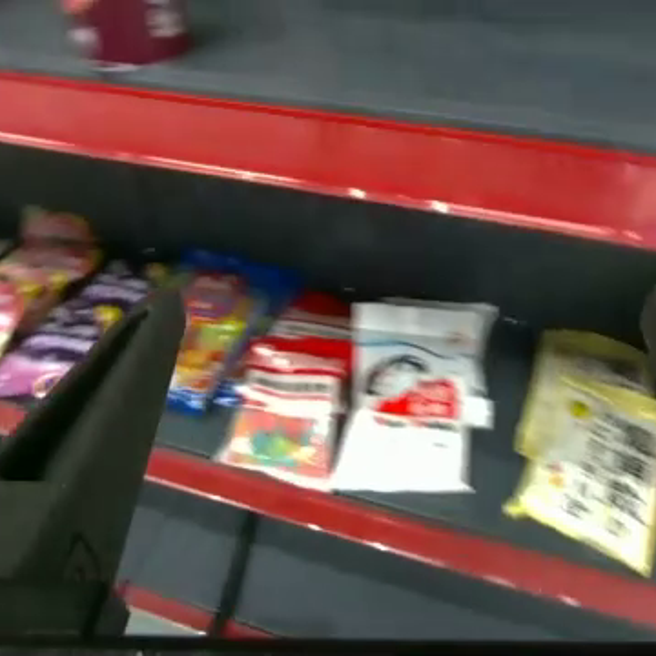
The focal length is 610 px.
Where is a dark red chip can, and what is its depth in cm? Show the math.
Location: (130, 33)
Endpoints: (71, 34), (188, 34)
Size in the image = 188 − 71 = 117 px
Actual size ≈ 6.3 cm
Distance from the camera = focal length × actual size / size in the image = 610 × 6.3 / 117 = 32.8 cm
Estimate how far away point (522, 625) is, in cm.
91.6
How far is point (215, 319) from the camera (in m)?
0.752
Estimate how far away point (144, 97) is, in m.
0.328
